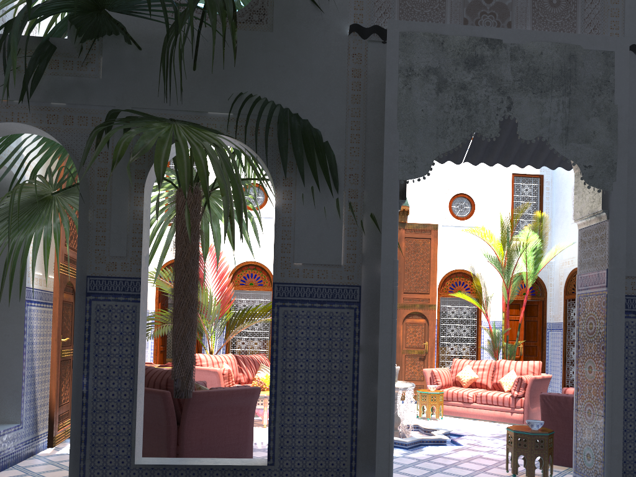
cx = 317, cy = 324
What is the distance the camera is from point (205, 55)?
2873mm

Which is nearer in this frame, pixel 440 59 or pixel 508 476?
pixel 440 59

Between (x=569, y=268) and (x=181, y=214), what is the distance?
5.91 metres

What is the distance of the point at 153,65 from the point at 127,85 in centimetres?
17

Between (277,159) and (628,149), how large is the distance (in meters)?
1.96

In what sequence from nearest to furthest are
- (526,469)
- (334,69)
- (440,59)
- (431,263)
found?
(440,59)
(334,69)
(526,469)
(431,263)

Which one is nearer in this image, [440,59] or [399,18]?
[440,59]

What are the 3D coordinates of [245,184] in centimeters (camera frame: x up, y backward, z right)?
(97, -378, -51)

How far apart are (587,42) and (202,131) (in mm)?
1989

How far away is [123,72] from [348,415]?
2151 mm

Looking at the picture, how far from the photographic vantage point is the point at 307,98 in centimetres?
291

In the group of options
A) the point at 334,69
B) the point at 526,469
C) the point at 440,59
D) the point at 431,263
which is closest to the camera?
the point at 440,59

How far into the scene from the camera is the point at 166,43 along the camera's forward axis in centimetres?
253

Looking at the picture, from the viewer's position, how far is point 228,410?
366 cm

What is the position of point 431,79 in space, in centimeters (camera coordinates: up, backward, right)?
(120, -267, 56)

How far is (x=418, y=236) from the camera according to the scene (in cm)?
761

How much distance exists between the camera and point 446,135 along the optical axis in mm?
2683

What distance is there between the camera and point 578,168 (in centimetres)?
298

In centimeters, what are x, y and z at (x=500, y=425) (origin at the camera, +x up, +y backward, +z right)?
(-110, -590, 198)

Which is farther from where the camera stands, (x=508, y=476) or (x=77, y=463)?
(x=508, y=476)

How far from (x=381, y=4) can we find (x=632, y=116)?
154cm

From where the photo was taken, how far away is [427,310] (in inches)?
299

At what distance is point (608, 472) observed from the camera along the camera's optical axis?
2.71 metres
